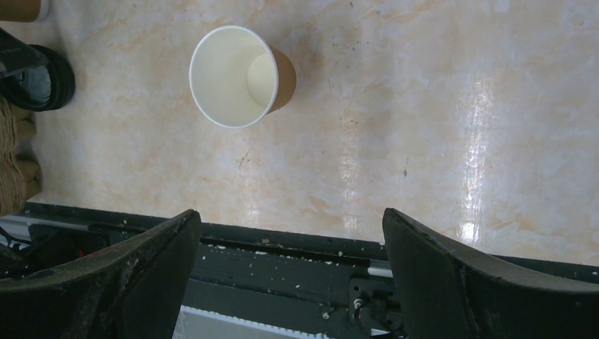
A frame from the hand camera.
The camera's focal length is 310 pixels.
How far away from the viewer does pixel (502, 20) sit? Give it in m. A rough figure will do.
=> I'd estimate 0.27 m.
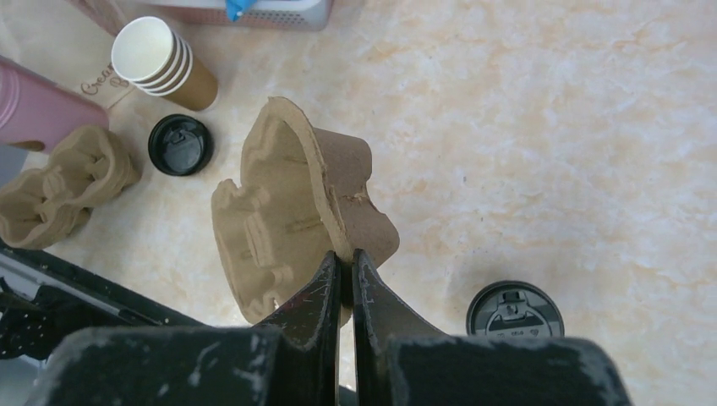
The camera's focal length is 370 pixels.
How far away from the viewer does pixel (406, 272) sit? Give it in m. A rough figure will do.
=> I'd estimate 0.47 m.
